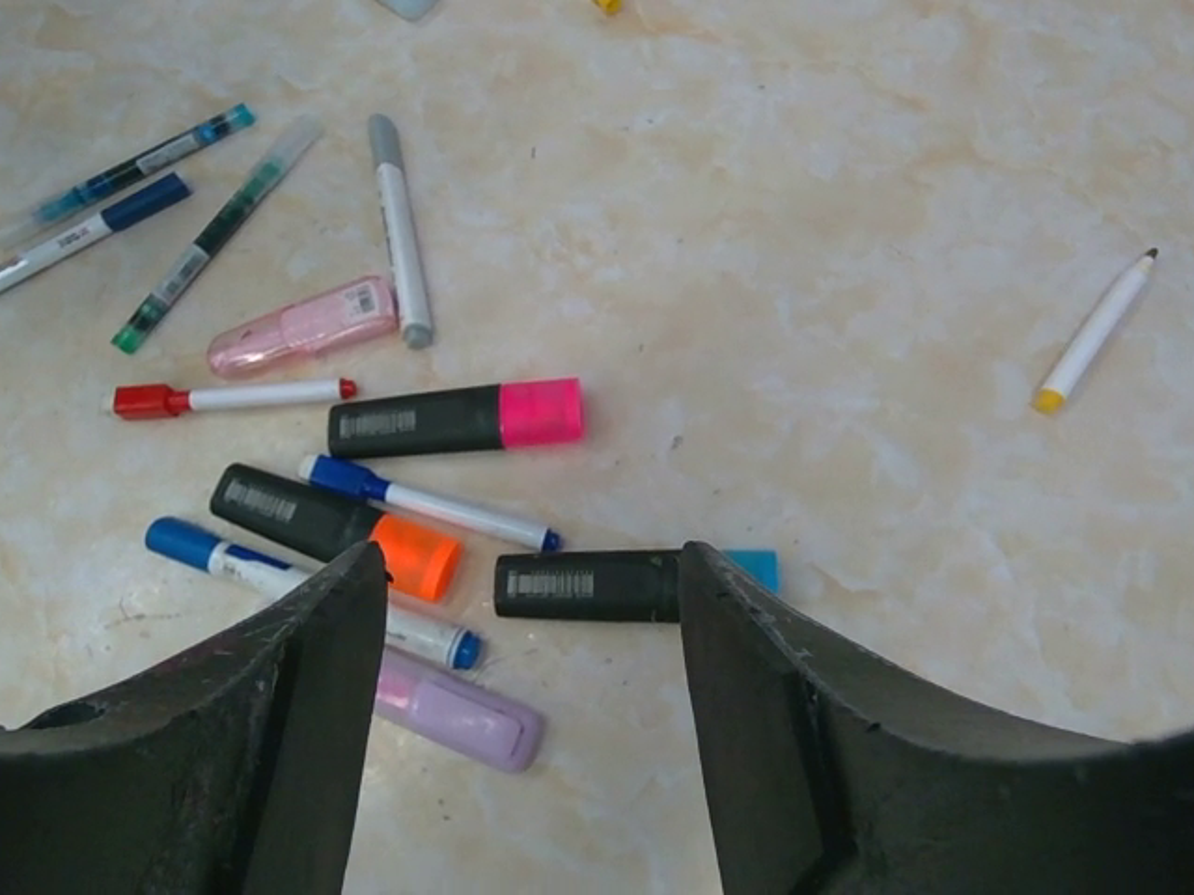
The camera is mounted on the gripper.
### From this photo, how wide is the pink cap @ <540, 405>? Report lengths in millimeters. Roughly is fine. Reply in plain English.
To fit around the pink cap @ <540, 405>, the fingers should spread 32 mm.

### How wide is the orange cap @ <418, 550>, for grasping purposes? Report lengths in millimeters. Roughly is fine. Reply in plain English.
The breadth of the orange cap @ <418, 550> is about 30 mm.

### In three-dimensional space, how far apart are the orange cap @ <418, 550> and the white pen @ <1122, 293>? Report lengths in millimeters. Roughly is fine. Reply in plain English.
The actual distance between the orange cap @ <418, 550> and the white pen @ <1122, 293> is close to 302 mm.

